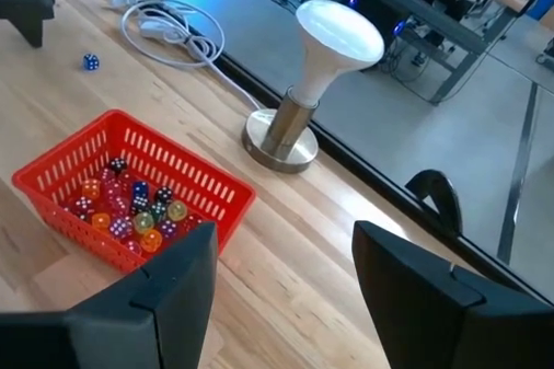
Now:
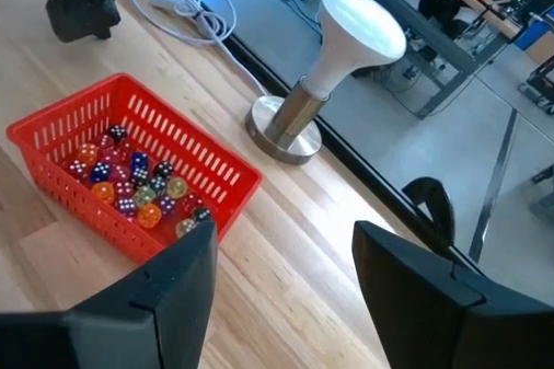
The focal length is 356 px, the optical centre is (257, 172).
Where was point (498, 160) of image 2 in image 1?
[522, 137]
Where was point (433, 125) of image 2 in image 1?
[448, 110]
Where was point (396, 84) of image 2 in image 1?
[406, 73]
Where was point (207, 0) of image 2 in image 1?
[195, 24]
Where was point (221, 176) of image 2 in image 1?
[218, 195]
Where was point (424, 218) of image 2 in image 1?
[430, 211]
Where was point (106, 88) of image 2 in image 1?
[102, 125]
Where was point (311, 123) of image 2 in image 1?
[306, 130]
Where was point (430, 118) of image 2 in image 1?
[445, 103]
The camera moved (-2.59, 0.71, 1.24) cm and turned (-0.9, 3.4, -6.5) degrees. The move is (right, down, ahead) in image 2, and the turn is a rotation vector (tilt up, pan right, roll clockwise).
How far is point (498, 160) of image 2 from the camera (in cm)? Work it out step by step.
Same point in image 1: (522, 137)
Lens distortion: small
Corrected for the turn = (522, 137) rotated by (0.9, -3.4, 6.5) degrees = (493, 161)
Disparity in x = 493 - 498 = -5 px, too small to triangulate
Estimated depth: about 299.8 cm
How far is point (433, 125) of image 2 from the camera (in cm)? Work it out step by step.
Same point in image 1: (448, 110)
Lens distortion: small
Corrected for the turn = (448, 110) rotated by (0.9, -3.4, 6.5) degrees = (428, 126)
Disparity in x = 428 - 433 = -5 px, too small to triangulate
Estimated depth: about 282.5 cm
